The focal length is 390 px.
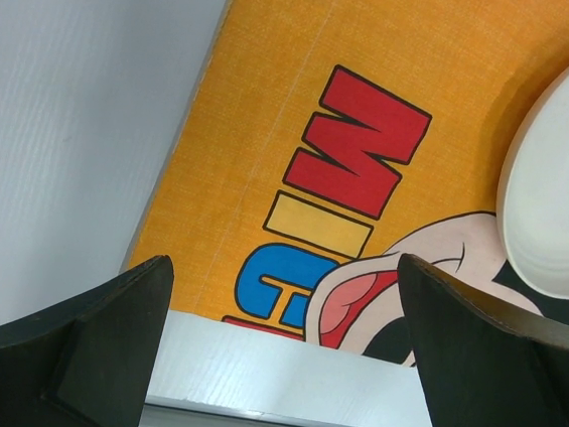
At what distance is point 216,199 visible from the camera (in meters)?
0.24

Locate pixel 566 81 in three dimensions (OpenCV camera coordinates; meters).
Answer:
(0.169, -0.079, 0.234)

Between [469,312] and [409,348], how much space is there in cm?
25.0

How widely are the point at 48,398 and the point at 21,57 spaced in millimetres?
180

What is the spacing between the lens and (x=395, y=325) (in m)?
0.31

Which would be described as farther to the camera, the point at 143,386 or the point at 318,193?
the point at 318,193

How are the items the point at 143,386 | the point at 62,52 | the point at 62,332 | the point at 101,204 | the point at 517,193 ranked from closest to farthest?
the point at 62,332, the point at 143,386, the point at 62,52, the point at 101,204, the point at 517,193

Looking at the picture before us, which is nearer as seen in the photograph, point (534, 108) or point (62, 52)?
point (62, 52)

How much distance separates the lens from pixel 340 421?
1.102 ft

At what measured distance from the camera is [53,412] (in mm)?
75

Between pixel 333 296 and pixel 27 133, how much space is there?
0.21 metres

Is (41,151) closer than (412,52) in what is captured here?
Yes

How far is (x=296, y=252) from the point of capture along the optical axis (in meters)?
0.26

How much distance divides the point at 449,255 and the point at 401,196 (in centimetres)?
6.7

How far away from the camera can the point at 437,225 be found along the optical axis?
27.9 centimetres

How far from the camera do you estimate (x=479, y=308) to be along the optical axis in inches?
3.60

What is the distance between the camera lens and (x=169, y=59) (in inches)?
8.00

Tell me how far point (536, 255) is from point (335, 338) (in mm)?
168

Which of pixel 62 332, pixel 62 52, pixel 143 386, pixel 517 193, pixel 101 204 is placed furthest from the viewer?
pixel 517 193

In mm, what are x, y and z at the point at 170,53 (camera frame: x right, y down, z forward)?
(-59, -83, 202)

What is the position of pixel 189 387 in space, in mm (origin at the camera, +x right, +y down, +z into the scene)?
(-69, 127, 285)

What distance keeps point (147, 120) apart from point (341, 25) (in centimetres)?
11.8

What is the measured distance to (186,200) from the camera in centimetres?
23.2
